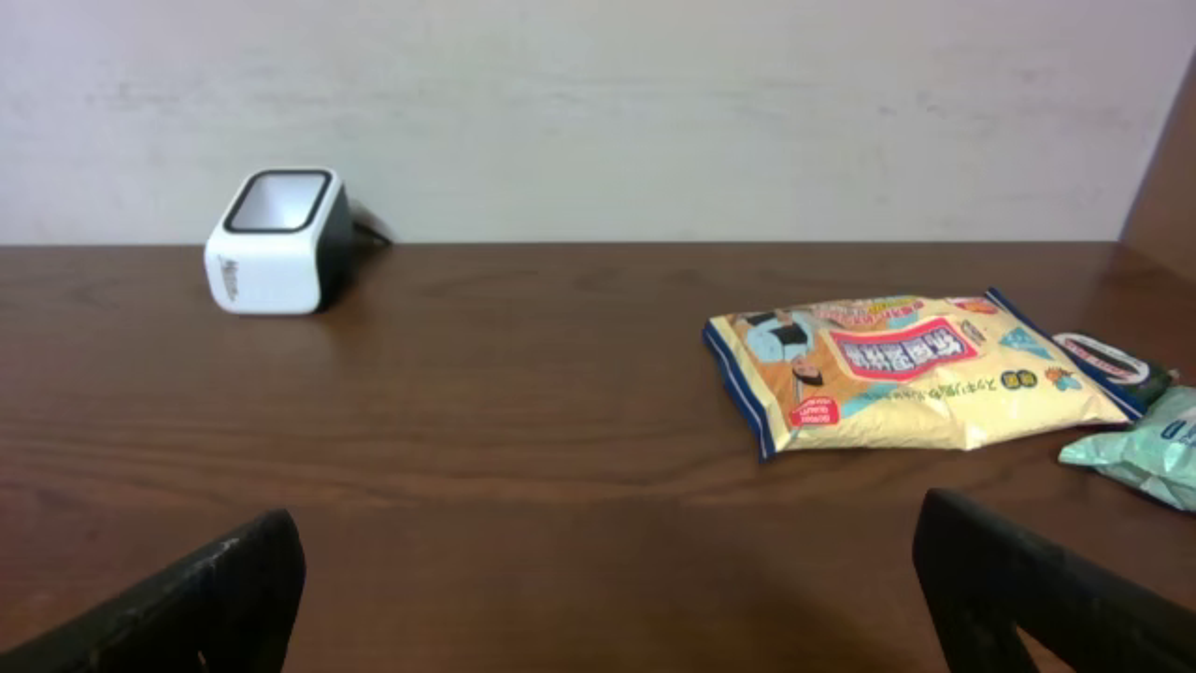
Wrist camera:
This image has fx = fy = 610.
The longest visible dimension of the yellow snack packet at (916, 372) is 21.0 cm.
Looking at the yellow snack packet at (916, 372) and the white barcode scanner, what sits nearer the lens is the yellow snack packet.
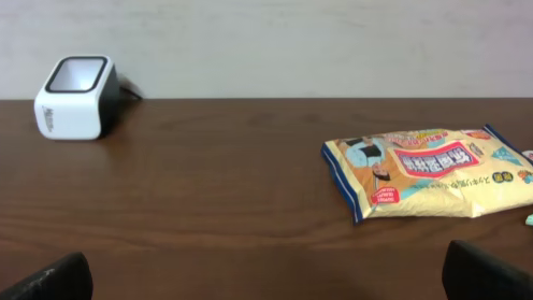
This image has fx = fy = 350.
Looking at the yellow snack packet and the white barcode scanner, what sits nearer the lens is the yellow snack packet.
